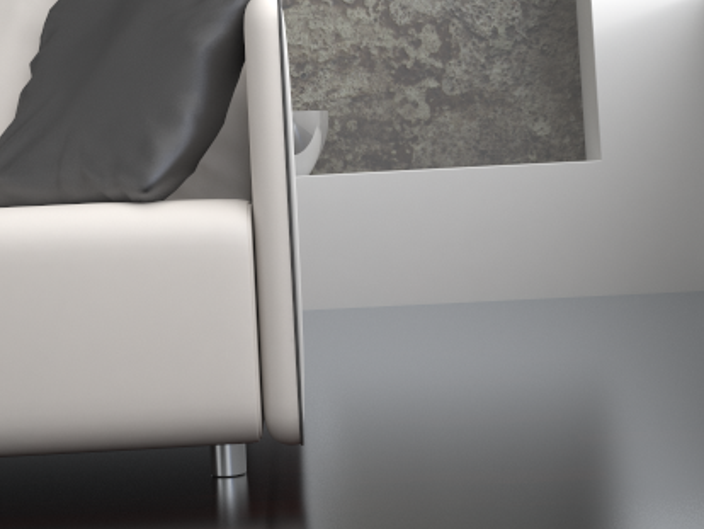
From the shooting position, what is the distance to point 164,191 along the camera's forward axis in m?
2.03

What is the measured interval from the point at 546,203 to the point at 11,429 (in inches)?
103

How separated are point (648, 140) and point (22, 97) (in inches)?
94.8

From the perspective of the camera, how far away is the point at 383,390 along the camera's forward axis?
2.81 metres

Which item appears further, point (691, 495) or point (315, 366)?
point (315, 366)

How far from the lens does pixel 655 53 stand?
4.33m

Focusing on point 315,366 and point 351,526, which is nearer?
point 351,526

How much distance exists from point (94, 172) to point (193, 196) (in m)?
0.31

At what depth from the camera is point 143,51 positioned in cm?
215

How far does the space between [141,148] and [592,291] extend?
2534 mm

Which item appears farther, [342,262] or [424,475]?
[342,262]

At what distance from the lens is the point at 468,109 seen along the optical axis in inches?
182

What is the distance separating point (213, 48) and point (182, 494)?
603 mm

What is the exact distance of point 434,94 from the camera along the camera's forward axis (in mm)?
4615

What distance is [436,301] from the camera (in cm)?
438

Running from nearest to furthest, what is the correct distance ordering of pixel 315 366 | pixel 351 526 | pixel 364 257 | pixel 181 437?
pixel 351 526 → pixel 181 437 → pixel 315 366 → pixel 364 257

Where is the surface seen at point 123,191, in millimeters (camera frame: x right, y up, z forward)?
(-313, 100, 2040)

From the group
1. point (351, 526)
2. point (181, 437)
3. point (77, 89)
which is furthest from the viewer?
point (77, 89)

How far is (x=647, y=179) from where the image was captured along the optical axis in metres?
4.35

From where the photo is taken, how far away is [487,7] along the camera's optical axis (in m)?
4.60

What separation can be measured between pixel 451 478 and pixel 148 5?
0.81 metres

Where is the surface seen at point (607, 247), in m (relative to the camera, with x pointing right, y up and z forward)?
(0.73, 0.05, 4.36)

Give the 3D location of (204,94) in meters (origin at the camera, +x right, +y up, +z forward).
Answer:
(-0.20, 0.24, 2.07)
